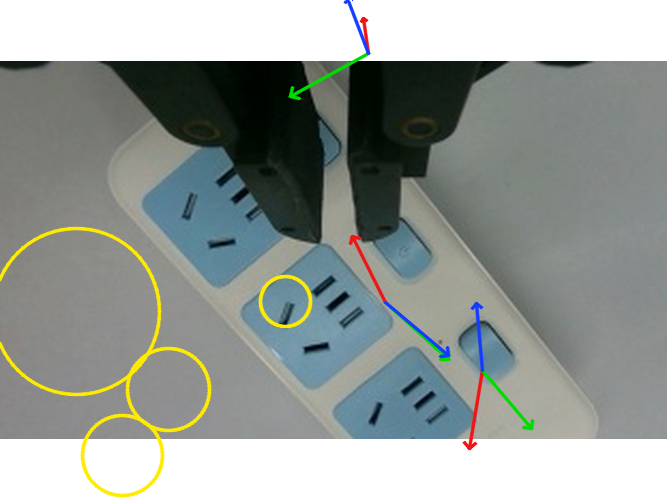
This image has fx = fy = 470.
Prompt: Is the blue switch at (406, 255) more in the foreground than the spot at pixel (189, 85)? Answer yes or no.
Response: No

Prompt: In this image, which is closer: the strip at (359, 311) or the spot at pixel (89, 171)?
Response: The strip at (359, 311)

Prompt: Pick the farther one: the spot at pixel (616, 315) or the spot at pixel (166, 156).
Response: The spot at pixel (616, 315)

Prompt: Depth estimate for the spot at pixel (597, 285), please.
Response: Approximately 0.168m

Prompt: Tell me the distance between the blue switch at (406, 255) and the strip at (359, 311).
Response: Approximately 0.022m

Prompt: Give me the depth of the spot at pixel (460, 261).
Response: Approximately 0.138m

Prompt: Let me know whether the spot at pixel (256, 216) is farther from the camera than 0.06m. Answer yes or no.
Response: Yes

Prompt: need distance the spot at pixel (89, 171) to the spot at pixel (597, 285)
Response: Approximately 0.188m

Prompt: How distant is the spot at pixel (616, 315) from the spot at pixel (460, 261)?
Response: Approximately 0.080m

